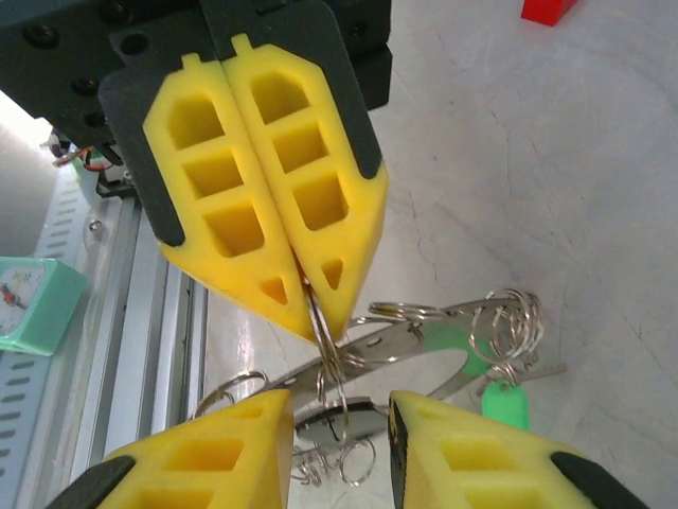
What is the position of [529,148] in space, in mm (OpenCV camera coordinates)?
(143, -78, 303)

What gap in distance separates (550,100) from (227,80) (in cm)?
31.6

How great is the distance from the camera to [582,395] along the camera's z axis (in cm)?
21.9

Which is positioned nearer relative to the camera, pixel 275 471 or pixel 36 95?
pixel 275 471

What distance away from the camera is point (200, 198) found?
0.288 feet

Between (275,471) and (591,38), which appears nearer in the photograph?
(275,471)

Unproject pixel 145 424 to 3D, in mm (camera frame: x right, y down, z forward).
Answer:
(-114, 102, 251)

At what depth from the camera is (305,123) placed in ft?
0.28

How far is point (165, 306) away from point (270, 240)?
232mm

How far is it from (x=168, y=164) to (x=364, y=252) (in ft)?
0.15

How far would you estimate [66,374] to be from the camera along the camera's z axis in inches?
10.82

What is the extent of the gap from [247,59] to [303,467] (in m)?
0.20

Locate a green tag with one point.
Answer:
(502, 405)

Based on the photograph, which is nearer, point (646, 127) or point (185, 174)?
point (185, 174)

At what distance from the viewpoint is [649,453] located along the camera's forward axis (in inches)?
7.94

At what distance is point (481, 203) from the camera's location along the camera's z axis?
28.7cm

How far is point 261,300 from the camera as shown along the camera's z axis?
0.09m

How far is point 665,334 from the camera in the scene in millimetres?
226
